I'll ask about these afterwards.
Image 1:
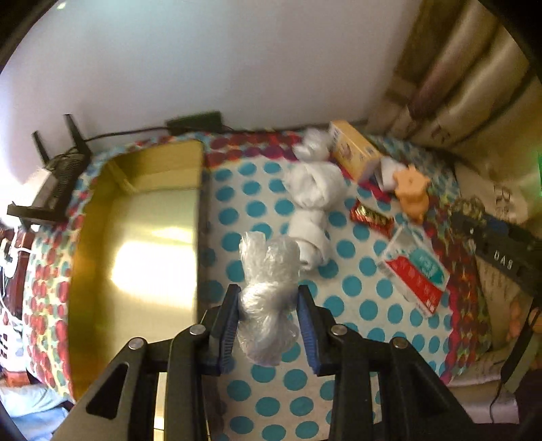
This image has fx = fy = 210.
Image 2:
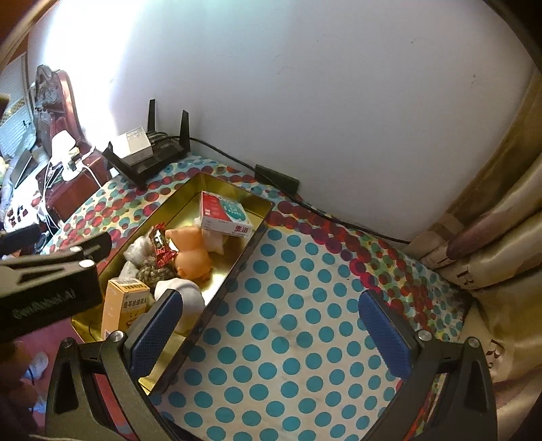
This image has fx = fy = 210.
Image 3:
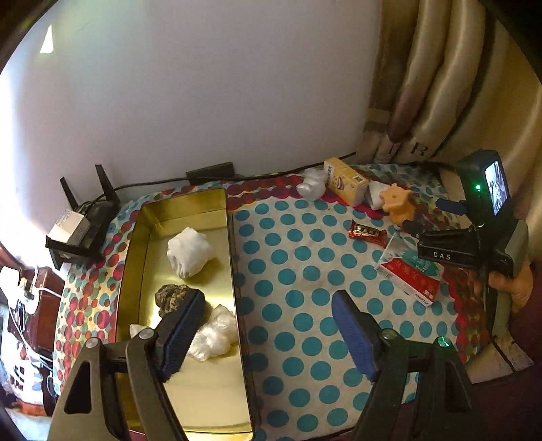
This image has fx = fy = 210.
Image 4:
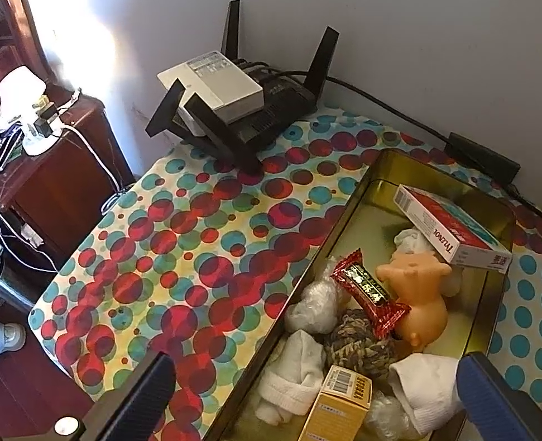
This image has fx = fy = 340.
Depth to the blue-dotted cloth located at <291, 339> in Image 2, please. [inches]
10.2 in
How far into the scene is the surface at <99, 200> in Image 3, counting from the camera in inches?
13.9 in
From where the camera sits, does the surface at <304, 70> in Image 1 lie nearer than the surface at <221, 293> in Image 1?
no
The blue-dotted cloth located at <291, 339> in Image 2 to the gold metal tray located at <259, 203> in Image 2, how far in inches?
8.5 in
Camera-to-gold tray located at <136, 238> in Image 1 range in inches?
8.7 in
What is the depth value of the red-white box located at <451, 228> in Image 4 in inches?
9.2 in
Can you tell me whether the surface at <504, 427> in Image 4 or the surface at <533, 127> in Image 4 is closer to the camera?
the surface at <504, 427> in Image 4
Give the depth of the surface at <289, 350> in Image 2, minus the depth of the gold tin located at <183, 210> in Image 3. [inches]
-3.2 in
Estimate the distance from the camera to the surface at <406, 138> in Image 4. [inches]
15.8 in
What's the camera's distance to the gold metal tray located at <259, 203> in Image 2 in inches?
13.5 in
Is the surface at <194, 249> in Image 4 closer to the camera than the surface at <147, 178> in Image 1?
no
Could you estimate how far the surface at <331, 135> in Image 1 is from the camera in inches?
10.9 in
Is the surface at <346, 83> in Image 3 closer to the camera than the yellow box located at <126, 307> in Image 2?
no
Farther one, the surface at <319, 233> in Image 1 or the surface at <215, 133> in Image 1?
the surface at <215, 133> in Image 1
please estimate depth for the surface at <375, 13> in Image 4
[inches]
12.8 in
